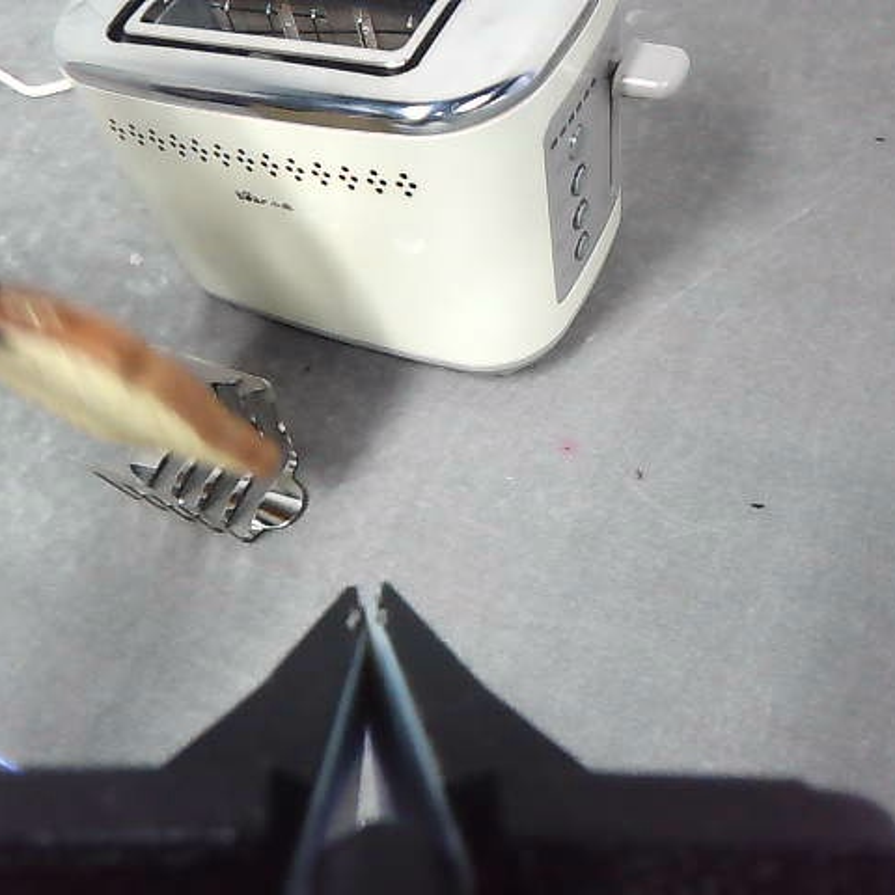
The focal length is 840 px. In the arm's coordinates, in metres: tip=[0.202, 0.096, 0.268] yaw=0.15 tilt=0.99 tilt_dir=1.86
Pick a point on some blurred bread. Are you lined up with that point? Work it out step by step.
Blurred bread: pixel (112, 383)
Spot straight below the gripper: (495, 889)
Gap right in the picture ~ -0.125 m
Gap up in the picture ~ 0.156 m
Picture right, in the arm's axes = (cos(yaw), sin(yaw)) = (cos(0.15), sin(0.15)) = (0.989, 0.149)
Picture up, in the arm's axes = (-sin(yaw), cos(yaw)) = (-0.149, 0.989)
Move = gap right * picture right + gap up * picture up = -0.125 * (0.989, 0.149) + 0.156 * (-0.149, 0.989) = (-0.147, 0.136) m
Target = tip + move = (0.202, 0.096) + (-0.147, 0.136) = (0.055, 0.232) m
Length of the move = sqrt((-0.147)**2 + 0.136**2) = 0.200 m
Lined up (within 0.02 m)? 0.200 >= 0.02, so no
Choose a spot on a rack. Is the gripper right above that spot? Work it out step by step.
Rack: pixel (215, 489)
Spot straight below the gripper: (495, 889)
Gap right in the picture ~ -0.141 m
Gap up in the picture ~ 0.200 m
Picture right, in the arm's axes = (cos(yaw), sin(yaw)) = (cos(0.15), sin(0.15)) = (0.989, 0.149)
Picture up, in the arm's axes = (-sin(yaw), cos(yaw)) = (-0.149, 0.989)
Move = gap right * picture right + gap up * picture up = -0.141 * (0.989, 0.149) + 0.200 * (-0.149, 0.989) = (-0.169, 0.177) m
Target = tip + move = (0.202, 0.096) + (-0.169, 0.177) = (0.033, 0.273) m
Length of the move = sqrt((-0.169)**2 + 0.177**2) = 0.245 m
Lined up (within 0.02 m)? 0.245 >= 0.02, so no
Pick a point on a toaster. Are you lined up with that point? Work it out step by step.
Toaster: pixel (371, 166)
Spot straight below the gripper: (495, 889)
Gap right in the picture ~ -0.021 m
Gap up in the picture ~ 0.241 m
Picture right, in the arm's axes = (cos(yaw), sin(yaw)) = (cos(0.15), sin(0.15)) = (0.989, 0.149)
Picture up, in the arm's axes = (-sin(yaw), cos(yaw)) = (-0.149, 0.989)
Move = gap right * picture right + gap up * picture up = -0.021 * (0.989, 0.149) + 0.241 * (-0.149, 0.989) = (-0.057, 0.235) m
Target = tip + move = (0.202, 0.096) + (-0.057, 0.235) = (0.145, 0.331) m
Length of the move = sqrt((-0.057)**2 + 0.235**2) = 0.242 m
Lined up (within 0.02 m)? 0.242 >= 0.02, so no
